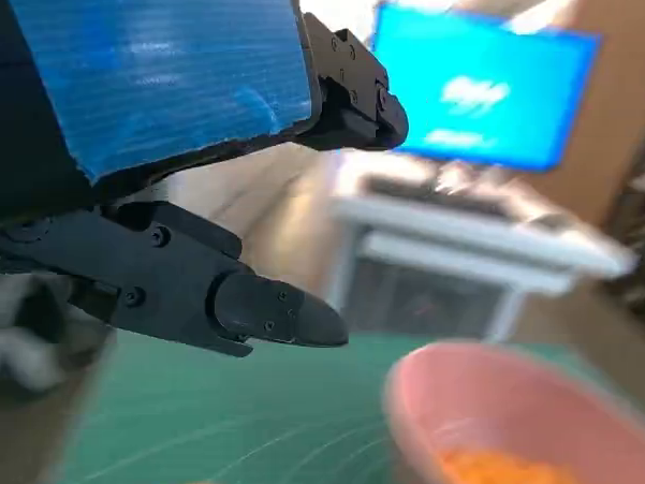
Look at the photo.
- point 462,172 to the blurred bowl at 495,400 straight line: 87.0 cm.
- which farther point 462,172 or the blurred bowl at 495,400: Point 462,172.
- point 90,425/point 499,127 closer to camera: Point 90,425.
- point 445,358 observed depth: 33.7 cm.
